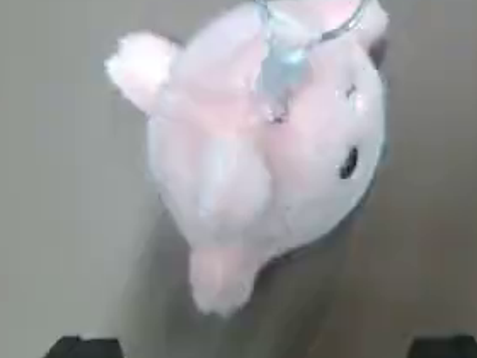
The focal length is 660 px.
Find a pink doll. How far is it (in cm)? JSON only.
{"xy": [252, 184], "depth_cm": 17.1}
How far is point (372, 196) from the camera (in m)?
0.25
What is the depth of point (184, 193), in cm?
18.1
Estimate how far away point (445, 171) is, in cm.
25.4
